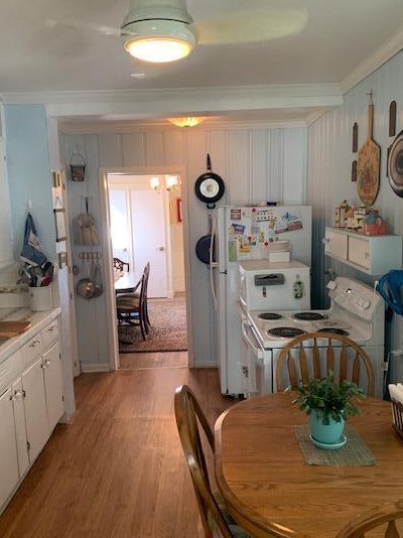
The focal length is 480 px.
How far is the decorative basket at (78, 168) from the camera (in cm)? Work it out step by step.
Opposite edges: (77, 151), (77, 182)
True size ≈ 29.7 cm
Size in the image = 182 − 151 = 31 px
Distance = focal length × true size / size in the image = 480 × 29.7 / 31 = 459.9 cm
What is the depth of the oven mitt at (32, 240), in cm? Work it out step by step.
Opposite edges: (27, 212), (44, 264)
True size ≈ 38.2 cm
Size in the image = √((44 − 27)² + (264 − 212)²) = 55 px
Distance = focal length × true size / size in the image = 480 × 38.2 / 55 = 333.4 cm
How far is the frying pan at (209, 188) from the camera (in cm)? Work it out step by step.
Opposite edges: (209, 171), (209, 205)
True size ≈ 31.9 cm
Size in the image = 205 − 171 = 34 px
Distance = focal length × true size / size in the image = 480 × 31.9 / 34 = 450.4 cm
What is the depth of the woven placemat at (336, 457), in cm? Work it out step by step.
Opposite edges: (295, 427), (376, 462)
True size ≈ 29.8 cm
Size in the image = √((376 − 295)² + (462 − 427)²) = 88 px
Distance = focal length × true size / size in the image = 480 × 29.8 / 88 = 162.5 cm
